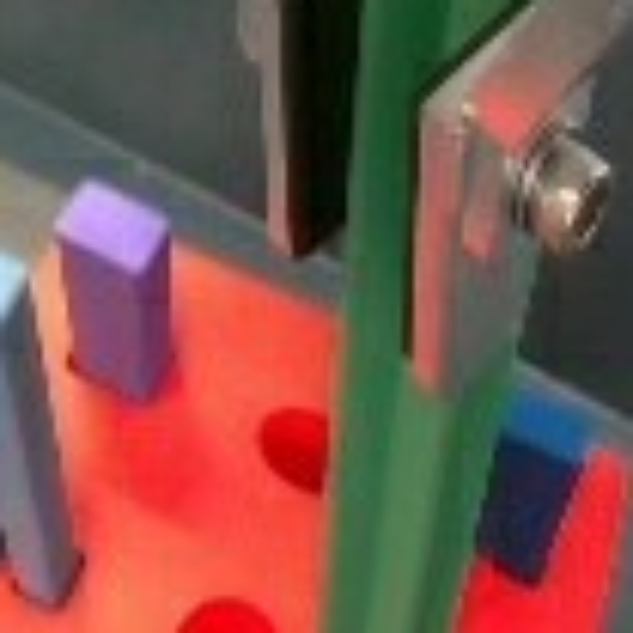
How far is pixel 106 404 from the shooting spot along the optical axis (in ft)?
1.116

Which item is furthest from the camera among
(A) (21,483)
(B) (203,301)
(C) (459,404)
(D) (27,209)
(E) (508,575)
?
(D) (27,209)

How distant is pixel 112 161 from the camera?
0.480m

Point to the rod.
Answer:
(398, 343)

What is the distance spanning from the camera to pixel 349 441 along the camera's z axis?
0.195 meters

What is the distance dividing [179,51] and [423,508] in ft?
0.950

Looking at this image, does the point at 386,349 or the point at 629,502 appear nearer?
the point at 386,349

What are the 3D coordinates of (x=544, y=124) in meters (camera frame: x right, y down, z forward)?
(0.028, -0.017, 0.117)

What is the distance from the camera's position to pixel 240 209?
1.535 ft

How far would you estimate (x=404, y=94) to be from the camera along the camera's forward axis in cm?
15.2

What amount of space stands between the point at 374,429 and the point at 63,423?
6.87 inches

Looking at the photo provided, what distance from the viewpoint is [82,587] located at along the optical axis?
302mm

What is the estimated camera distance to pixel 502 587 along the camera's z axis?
1.028 ft

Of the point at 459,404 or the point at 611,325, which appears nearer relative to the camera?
the point at 459,404

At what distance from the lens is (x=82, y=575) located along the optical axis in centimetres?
30.5

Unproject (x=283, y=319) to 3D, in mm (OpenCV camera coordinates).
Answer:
(-13, 2, 368)

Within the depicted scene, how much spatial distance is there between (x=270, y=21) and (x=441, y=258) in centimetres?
3.5

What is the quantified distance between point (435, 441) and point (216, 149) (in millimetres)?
294
